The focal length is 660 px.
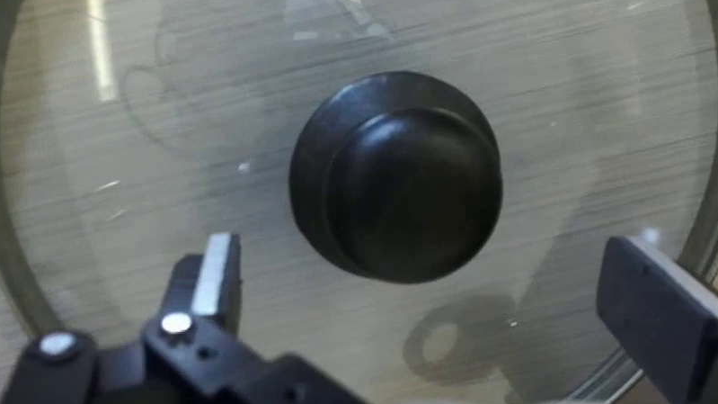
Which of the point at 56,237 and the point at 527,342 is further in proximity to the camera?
the point at 527,342

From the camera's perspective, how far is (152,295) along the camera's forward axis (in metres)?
0.223

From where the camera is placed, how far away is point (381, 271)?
0.171 meters

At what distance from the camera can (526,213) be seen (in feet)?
0.775

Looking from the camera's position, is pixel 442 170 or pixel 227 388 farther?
pixel 442 170

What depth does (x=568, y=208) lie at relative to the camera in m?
0.238

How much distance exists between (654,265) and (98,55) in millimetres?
164

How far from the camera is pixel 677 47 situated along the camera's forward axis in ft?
0.750

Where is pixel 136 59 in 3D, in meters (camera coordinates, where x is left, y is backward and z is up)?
(0.070, -0.201, 0.045)

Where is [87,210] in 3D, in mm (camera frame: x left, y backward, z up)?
(90, -212, -3)

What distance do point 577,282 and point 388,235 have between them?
0.351 ft

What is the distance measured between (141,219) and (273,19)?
7.9 cm

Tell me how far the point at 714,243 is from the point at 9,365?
0.248 m

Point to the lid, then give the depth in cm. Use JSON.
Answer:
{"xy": [149, 148], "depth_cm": 21.0}

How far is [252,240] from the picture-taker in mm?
224

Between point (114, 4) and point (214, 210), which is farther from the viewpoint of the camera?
point (214, 210)

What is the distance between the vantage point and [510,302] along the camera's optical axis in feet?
0.800

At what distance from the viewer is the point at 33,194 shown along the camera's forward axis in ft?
0.681
